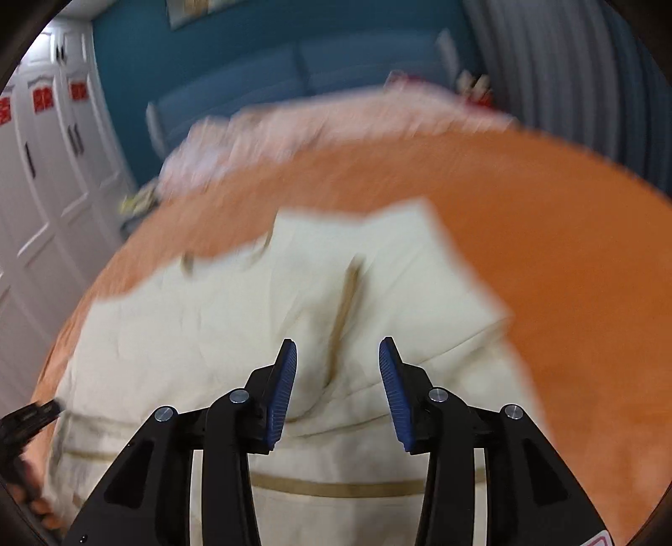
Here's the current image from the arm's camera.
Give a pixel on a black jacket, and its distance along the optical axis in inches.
Not in the image

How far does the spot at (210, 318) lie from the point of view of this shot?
9.6 inches

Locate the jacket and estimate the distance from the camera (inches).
(253, 303), 9.5 inches

